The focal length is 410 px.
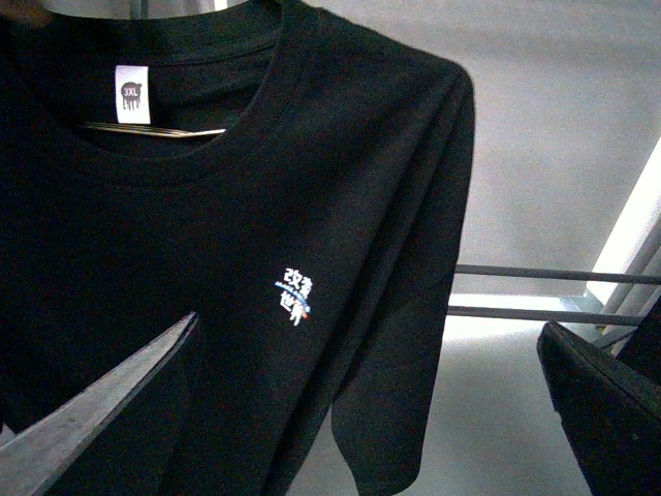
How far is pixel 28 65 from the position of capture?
0.233 metres

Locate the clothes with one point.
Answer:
(258, 207)

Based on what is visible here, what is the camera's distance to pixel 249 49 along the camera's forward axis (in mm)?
234

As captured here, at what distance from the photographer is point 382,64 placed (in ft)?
0.781

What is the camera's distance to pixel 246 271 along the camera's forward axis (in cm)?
29.4

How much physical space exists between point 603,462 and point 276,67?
0.713ft

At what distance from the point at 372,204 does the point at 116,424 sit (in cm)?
21.8

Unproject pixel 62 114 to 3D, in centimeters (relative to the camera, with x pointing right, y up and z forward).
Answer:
(-16.0, 8.3, 24.4)

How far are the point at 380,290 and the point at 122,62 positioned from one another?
0.726 ft

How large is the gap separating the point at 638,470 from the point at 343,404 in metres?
0.314

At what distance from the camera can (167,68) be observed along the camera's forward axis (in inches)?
9.27

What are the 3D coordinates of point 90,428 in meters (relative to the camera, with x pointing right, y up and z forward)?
(-0.037, -0.027, 0.064)

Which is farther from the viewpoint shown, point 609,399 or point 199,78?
point 199,78

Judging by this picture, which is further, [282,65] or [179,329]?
[282,65]

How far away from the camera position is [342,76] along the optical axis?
0.232 m

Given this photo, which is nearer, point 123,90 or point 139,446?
point 139,446

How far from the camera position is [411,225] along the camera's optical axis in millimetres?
293

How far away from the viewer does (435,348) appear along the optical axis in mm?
339
